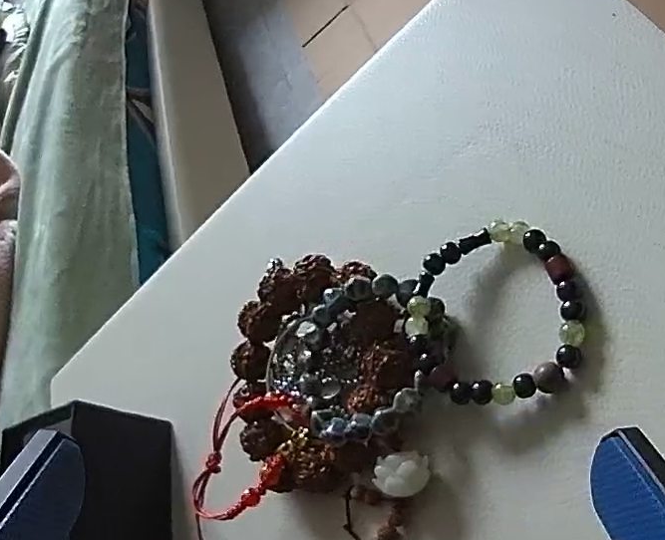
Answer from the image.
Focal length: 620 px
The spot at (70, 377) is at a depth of 41.6 cm.
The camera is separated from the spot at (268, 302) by 25.1 cm.
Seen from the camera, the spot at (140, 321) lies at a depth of 36.9 cm.
